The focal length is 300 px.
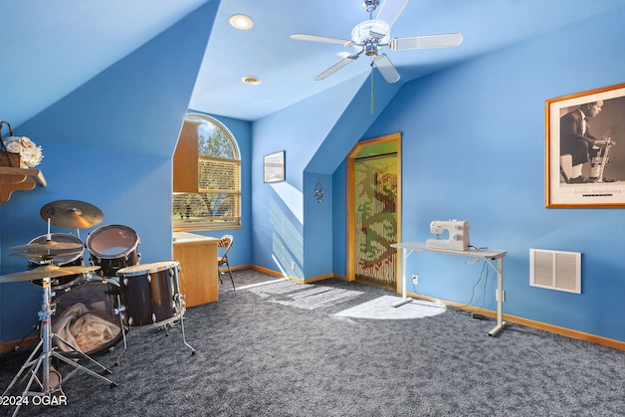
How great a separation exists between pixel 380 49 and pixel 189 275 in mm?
3296

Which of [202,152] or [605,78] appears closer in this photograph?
[605,78]

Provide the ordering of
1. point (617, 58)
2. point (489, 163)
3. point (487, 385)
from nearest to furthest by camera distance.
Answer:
point (487, 385) < point (617, 58) < point (489, 163)

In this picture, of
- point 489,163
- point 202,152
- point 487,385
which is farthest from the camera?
point 202,152

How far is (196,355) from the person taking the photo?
2449 millimetres

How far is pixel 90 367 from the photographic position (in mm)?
2272

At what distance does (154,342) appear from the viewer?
2.70 m

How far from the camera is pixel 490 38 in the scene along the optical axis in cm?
298

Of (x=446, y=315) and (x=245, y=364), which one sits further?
(x=446, y=315)

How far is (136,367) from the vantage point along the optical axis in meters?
2.28

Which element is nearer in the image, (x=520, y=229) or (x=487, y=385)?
(x=487, y=385)

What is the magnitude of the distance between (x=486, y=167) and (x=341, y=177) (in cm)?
222

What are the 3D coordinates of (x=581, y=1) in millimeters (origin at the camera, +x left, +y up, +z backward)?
(-2154, 1657, -2429)

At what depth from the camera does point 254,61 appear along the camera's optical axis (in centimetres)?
334

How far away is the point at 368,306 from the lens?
3.67 m

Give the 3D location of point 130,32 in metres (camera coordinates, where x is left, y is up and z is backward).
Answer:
(1.24, 1.20, -2.05)

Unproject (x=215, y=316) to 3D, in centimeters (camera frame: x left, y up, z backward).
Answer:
(106, -119, -331)

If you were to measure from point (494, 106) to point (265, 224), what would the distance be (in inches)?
152

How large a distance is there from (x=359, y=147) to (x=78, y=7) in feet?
12.4

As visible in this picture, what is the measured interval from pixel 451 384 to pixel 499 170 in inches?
89.1

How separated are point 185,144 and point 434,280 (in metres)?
3.47

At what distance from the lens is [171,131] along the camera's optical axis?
3.17m

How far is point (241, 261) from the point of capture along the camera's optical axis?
18.9 feet
